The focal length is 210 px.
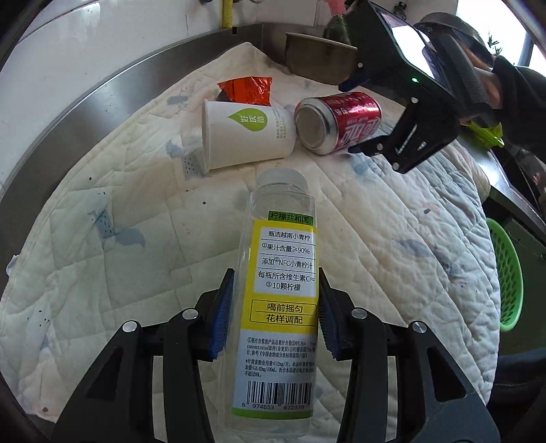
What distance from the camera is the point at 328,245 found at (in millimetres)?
170

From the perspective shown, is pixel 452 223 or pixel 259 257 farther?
pixel 452 223

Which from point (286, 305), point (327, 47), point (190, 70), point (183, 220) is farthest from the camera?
point (327, 47)

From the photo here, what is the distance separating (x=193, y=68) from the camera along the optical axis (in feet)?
0.797

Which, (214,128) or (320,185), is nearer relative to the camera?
(214,128)

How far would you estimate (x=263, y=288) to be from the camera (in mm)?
91

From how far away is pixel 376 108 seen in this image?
0.209m

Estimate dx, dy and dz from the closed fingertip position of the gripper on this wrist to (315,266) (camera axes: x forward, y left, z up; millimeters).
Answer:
(-31, -20, 12)

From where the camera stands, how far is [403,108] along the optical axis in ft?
1.167

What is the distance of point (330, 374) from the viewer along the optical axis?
115 mm

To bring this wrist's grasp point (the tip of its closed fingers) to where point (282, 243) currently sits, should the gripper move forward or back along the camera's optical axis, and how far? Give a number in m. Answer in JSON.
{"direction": "back", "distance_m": 0.026}

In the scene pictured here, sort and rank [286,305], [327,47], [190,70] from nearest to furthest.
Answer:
[286,305]
[190,70]
[327,47]

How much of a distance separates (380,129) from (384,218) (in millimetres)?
178

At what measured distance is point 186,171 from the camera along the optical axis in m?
0.203

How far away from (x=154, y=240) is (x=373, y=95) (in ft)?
1.574

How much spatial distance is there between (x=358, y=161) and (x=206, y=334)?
9.18 inches

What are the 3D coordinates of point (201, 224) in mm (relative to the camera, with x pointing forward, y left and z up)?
(172, 63, -4)

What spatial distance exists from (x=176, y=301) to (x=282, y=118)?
7.00 inches

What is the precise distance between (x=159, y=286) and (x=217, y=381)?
0.084m

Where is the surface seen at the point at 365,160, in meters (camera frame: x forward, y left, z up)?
(0.232, -0.109, 0.073)

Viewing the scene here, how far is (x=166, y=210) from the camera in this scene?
0.581 feet

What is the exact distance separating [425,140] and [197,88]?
306 millimetres

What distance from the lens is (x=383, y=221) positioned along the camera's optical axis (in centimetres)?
18.6

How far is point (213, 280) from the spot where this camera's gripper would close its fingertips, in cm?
5.0

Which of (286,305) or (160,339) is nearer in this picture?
(160,339)

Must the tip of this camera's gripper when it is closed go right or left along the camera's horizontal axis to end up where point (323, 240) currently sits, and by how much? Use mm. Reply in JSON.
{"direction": "right", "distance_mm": 41}

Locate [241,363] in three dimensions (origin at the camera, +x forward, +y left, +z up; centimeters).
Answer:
(7.0, 1.3, -5.7)
